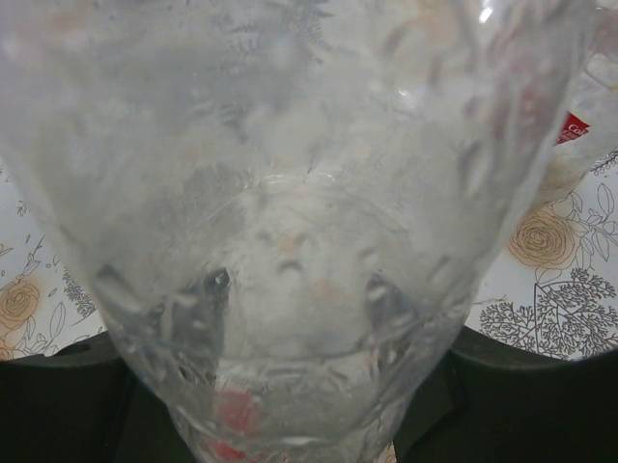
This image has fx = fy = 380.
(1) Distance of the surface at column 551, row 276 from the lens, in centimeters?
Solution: Somewhere near 20.5 centimeters.
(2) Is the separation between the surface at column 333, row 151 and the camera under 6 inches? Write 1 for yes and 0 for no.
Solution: 0
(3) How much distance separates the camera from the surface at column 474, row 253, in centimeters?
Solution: I'd estimate 23.2 centimeters.
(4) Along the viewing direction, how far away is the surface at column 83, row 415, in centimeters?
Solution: 6.0 centimeters.
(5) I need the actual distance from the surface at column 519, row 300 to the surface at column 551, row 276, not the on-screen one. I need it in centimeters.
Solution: 2.4 centimeters or so.
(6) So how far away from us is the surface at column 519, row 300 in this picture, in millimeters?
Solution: That's 202 millimeters.
